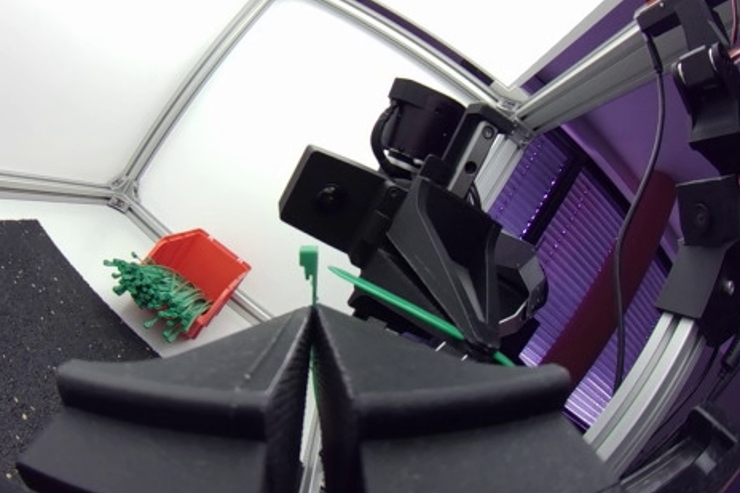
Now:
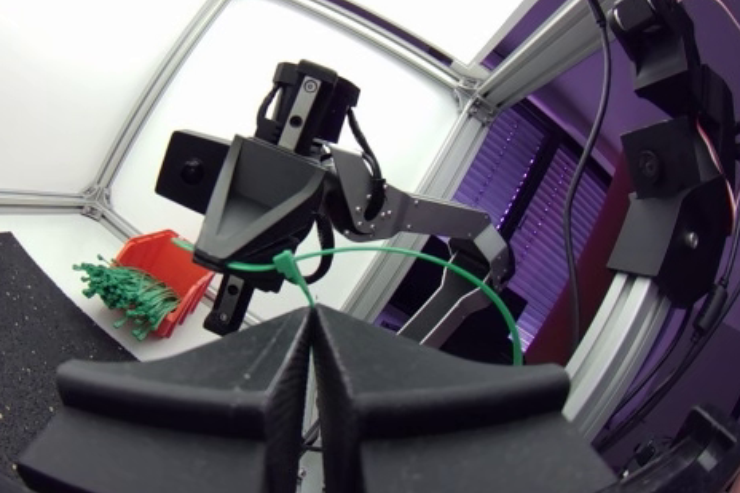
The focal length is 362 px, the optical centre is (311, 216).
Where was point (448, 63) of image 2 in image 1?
[489, 83]
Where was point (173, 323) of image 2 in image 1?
[201, 325]
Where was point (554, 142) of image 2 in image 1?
[576, 166]
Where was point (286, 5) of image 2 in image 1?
[330, 11]
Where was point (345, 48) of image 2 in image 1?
[387, 59]
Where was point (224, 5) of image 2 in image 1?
[267, 5]
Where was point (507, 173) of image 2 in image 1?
[528, 192]
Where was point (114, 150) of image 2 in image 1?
[145, 143]
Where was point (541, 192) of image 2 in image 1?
[560, 214]
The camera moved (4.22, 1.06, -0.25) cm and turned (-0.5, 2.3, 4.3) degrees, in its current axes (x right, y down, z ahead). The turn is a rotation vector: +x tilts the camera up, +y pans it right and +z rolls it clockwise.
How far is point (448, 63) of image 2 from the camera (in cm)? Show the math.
Match in image 1: (489, 83)
Lens distortion: too large to triangulate
Estimated depth: about 80.1 cm
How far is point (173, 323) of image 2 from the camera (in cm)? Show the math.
Match in image 1: (201, 325)
Lens distortion: too large to triangulate
Estimated depth: about 55.7 cm
